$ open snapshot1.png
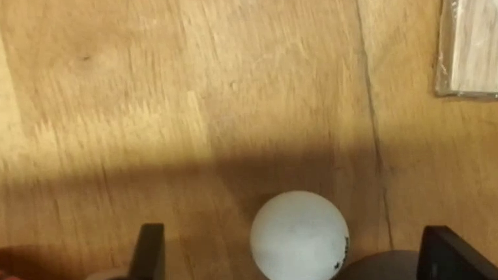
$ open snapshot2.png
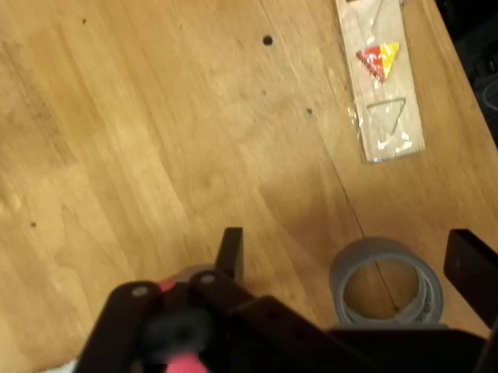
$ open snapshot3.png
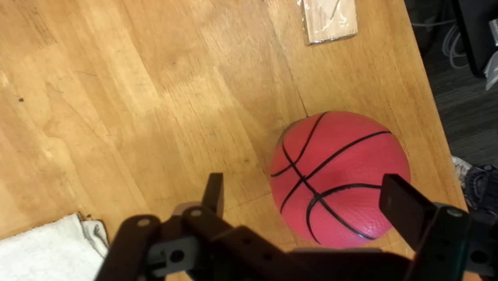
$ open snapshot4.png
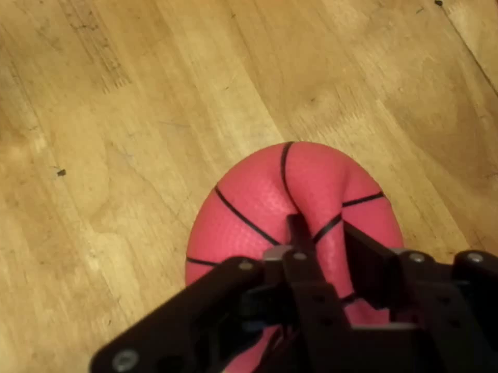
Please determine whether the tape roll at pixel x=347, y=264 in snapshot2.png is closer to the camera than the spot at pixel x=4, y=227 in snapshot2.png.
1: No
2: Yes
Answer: 2
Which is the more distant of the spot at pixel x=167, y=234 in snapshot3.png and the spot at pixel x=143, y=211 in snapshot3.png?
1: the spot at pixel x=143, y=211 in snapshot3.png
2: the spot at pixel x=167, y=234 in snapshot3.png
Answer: 1
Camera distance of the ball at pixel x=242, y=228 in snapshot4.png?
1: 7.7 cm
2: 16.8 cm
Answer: 2
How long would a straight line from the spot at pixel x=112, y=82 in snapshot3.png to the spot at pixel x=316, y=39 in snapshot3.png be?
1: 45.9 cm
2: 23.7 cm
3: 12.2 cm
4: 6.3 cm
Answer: 2
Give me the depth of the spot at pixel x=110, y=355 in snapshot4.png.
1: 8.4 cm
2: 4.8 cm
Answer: 1
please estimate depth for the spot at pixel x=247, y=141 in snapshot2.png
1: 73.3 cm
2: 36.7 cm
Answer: 2
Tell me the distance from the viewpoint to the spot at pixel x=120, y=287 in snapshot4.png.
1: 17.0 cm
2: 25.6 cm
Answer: 2
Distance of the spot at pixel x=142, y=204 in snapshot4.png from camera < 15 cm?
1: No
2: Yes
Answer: 1
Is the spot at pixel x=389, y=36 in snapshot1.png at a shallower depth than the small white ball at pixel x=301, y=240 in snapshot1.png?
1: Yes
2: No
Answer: 2
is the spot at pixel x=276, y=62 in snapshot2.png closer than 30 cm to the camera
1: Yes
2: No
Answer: 2
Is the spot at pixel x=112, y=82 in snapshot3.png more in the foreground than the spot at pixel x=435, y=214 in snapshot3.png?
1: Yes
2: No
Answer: 2
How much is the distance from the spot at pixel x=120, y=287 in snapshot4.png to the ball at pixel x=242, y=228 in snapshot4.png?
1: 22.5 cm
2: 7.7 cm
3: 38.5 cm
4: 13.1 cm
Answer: 4
